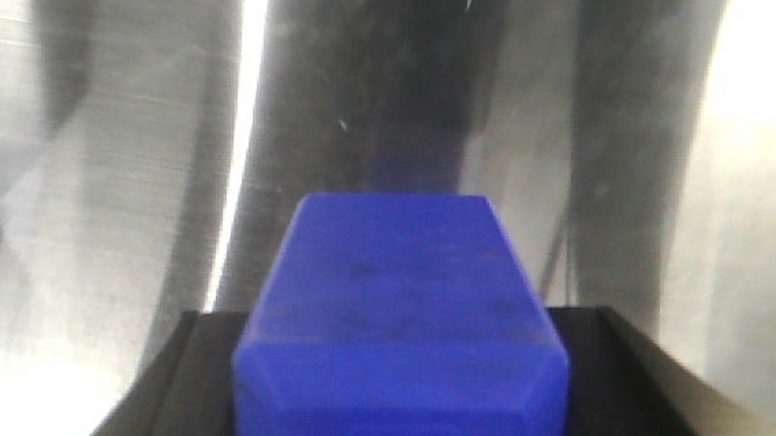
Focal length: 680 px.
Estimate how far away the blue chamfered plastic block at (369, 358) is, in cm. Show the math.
Real size ≈ 4.0 cm
Endpoints: (234, 358), (566, 358)
Size in the image = 566 − 234 = 332 px
Depth = focal length × real size / size in the image = 680 × 4.0 / 332 = 8.2 cm
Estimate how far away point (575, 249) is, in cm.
21.5
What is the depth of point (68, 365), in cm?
23.1
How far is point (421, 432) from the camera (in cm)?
7.6
